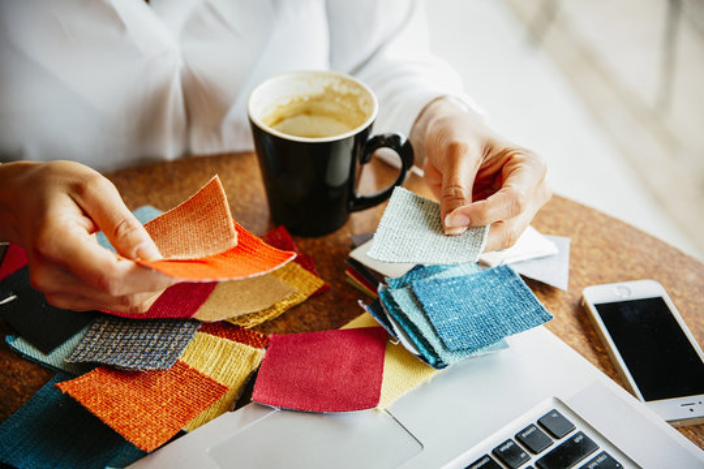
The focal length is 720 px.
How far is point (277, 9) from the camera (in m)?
0.59
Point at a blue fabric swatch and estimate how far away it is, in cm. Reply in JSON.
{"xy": [479, 308], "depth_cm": 46.2}
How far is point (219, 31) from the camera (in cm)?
58.2
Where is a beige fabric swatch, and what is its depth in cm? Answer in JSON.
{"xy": [243, 297], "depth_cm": 47.9}
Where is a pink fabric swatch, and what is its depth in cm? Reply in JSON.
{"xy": [322, 370], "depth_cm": 43.8}
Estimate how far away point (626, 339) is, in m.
0.49
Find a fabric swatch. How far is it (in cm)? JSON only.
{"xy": [145, 400], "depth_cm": 41.4}
